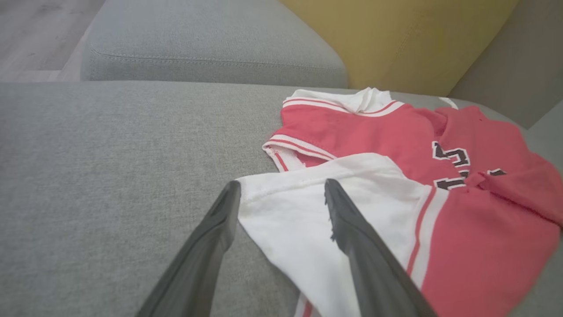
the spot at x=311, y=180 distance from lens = 6 inches
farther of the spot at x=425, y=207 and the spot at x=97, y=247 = The spot at x=425, y=207
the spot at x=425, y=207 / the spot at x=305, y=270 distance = 4 inches
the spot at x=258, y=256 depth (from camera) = 5 inches
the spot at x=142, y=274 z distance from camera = 4 inches
